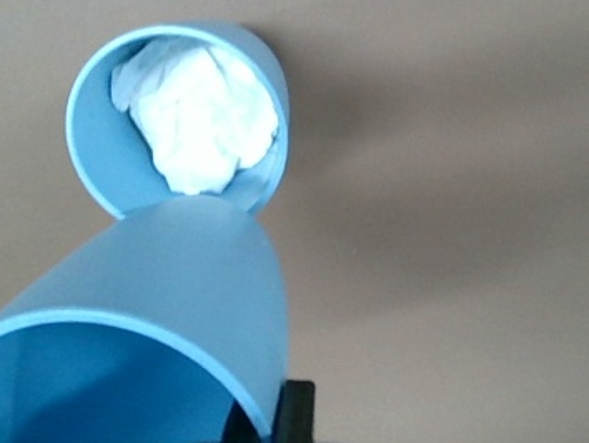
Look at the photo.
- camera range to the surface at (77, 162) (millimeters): 248
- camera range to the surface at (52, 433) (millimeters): 168
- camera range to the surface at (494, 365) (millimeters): 377
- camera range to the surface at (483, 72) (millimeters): 312
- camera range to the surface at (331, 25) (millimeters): 308
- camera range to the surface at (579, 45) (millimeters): 304
